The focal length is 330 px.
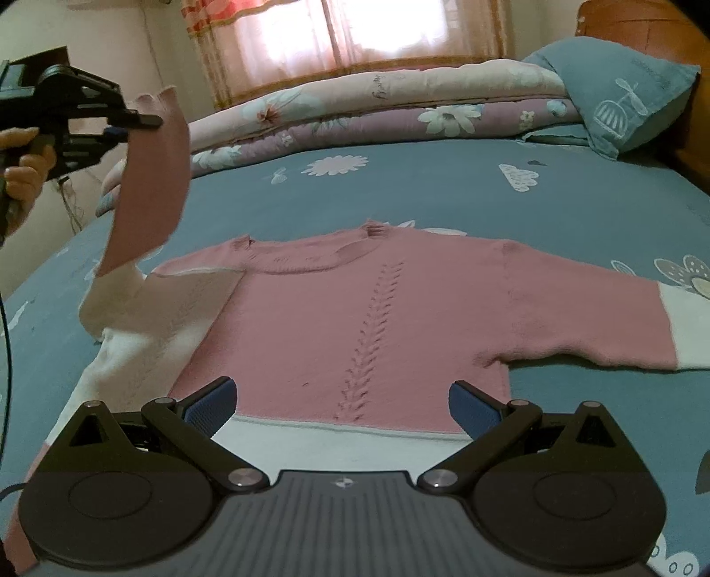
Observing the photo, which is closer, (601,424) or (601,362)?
(601,424)

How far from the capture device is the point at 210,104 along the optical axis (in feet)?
7.085

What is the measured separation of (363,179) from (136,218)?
0.424 meters

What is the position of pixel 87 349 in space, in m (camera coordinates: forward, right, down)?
(0.349, -0.352, 0.063)

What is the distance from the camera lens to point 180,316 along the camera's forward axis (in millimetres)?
349

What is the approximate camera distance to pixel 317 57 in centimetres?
180.5

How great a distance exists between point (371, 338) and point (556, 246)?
24.7cm

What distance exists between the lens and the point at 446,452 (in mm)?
180

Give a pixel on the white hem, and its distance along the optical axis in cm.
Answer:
[337,448], 20.0 cm

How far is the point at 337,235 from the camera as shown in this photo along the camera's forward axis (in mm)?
425

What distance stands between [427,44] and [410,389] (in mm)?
2315

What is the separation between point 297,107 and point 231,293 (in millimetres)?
693

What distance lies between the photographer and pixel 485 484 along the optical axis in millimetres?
52

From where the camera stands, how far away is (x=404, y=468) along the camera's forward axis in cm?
18.0

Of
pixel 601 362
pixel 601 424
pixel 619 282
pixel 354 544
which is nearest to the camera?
pixel 354 544

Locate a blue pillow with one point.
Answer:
(621,89)

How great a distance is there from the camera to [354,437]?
0.671 ft

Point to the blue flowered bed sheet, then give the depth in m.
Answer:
(444,200), 0.456 m

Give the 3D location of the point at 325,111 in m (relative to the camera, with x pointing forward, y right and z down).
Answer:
(0.800, -0.051, -0.529)

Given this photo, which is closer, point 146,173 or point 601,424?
point 601,424
